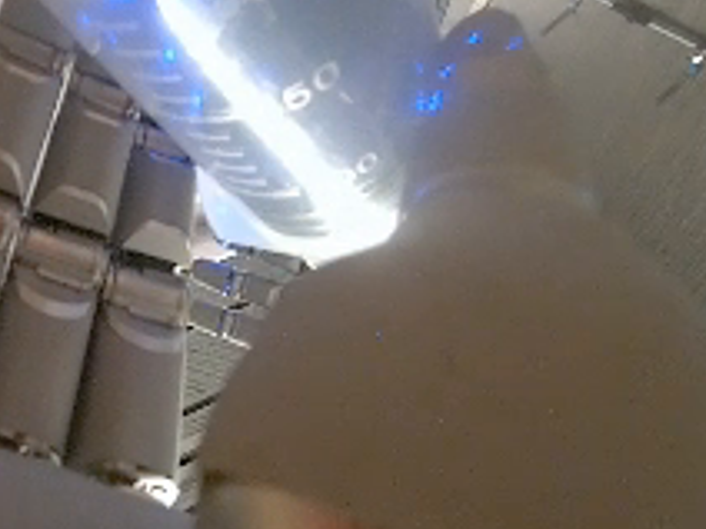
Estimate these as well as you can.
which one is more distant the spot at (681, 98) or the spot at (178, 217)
spot at (681, 98)
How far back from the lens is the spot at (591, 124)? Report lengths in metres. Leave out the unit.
2.09
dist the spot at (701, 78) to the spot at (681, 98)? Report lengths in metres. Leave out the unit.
0.05
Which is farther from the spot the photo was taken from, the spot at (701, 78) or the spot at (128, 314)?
spot at (701, 78)
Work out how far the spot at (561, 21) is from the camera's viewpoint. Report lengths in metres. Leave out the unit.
2.08
